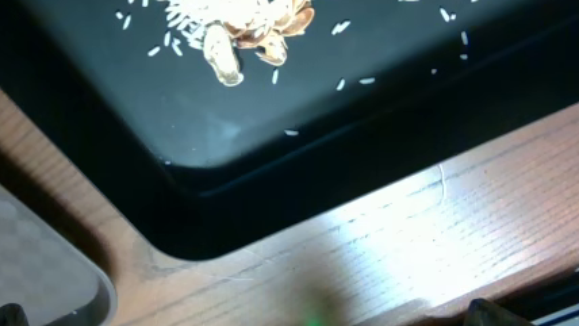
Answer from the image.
[INFO] the spot at x=71, y=290 distance from viewpoint: 269 millimetres
[INFO] camera-to-spot at x=164, y=288 distance: 277 millimetres
[INFO] the spot at x=161, y=77 camera range: 196 millimetres
[INFO] the spot at x=544, y=199 camera distance: 262 millimetres
[INFO] the spot at x=314, y=283 camera range: 285 millimetres
[INFO] camera-to-spot at x=499, y=89 distance: 196 millimetres
[INFO] the spot at x=8, y=103 depth estimate: 196 millimetres
[INFO] est. distance the spot at x=544, y=199 to the spot at x=499, y=89: 99 millimetres
